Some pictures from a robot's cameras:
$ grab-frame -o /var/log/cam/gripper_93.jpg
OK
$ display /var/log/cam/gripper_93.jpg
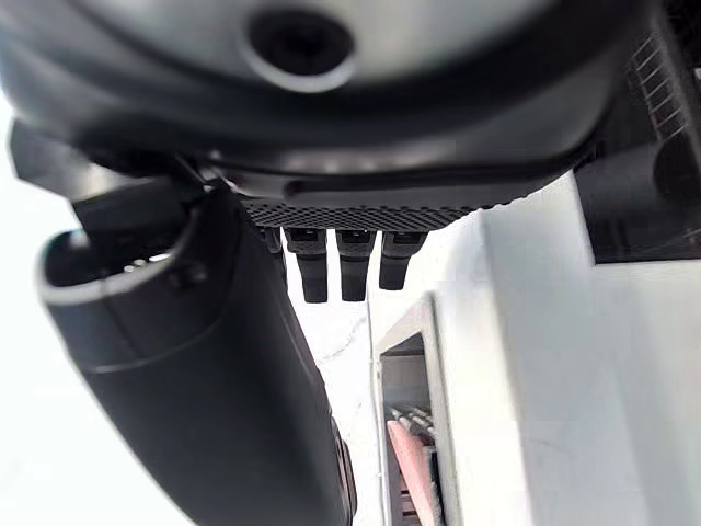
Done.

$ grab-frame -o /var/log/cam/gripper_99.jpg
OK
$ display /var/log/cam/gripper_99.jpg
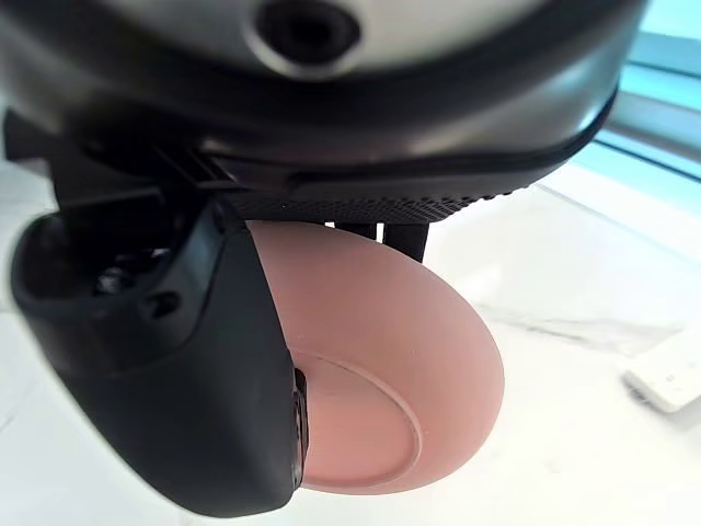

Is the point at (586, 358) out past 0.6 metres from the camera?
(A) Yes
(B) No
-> (B)
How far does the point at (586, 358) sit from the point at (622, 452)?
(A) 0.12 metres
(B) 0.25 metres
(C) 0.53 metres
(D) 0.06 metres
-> (A)
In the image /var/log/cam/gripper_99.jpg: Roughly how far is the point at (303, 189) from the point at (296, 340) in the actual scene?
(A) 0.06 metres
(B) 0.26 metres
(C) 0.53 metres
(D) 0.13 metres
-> (A)
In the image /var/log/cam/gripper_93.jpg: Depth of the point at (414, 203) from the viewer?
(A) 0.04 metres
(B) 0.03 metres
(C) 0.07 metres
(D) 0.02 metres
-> (C)
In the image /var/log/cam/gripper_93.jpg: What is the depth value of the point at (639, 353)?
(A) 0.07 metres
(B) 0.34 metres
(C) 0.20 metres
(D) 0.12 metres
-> (D)
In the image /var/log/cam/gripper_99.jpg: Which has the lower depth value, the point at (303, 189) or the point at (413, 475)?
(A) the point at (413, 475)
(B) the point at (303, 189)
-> (B)
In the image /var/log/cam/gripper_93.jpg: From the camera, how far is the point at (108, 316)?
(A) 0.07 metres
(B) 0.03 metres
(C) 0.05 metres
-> (C)
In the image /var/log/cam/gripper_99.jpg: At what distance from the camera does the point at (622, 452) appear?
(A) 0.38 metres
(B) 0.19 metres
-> (A)
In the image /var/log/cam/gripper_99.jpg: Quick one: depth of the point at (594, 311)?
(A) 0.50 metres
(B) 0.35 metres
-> (A)
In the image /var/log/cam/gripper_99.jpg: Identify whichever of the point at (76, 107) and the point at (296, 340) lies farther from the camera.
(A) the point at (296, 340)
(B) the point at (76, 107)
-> (A)
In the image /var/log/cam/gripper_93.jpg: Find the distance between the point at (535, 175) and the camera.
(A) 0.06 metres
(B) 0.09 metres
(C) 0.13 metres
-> (A)
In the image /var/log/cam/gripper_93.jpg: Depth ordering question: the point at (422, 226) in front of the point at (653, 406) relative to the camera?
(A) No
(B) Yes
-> (B)
